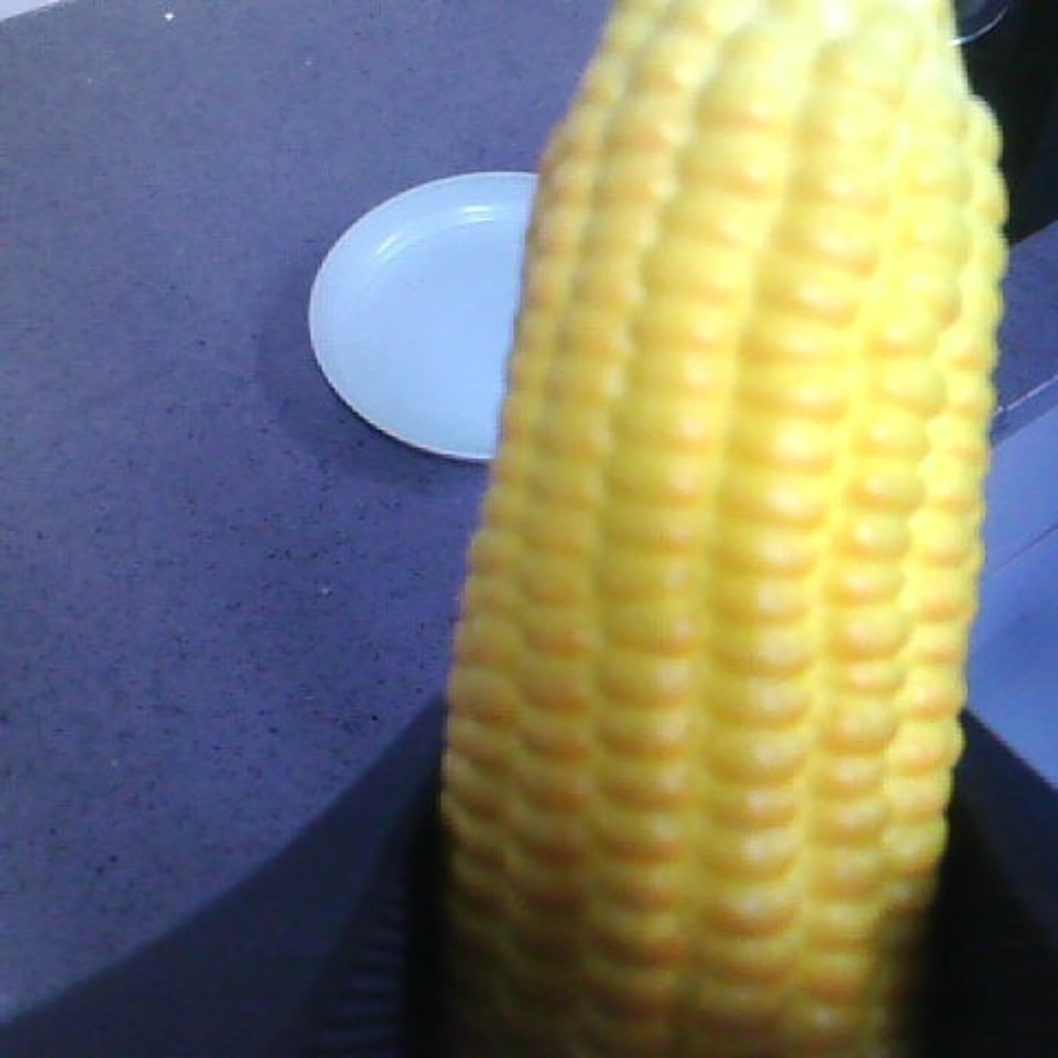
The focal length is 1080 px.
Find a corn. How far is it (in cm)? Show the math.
Location: (708, 693)
Endpoints: (484, 510), (979, 549)
Size in pixels = √((979 - 484)² + (549 - 510)²) = 497 px
Real size ≈ 4.5 cm
Distance from the camera = focal length × real size / size in pixels = 1080 × 4.5 / 497 = 9.8 cm
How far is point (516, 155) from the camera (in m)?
0.674
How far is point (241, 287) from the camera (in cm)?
60.2
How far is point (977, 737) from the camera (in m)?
0.105
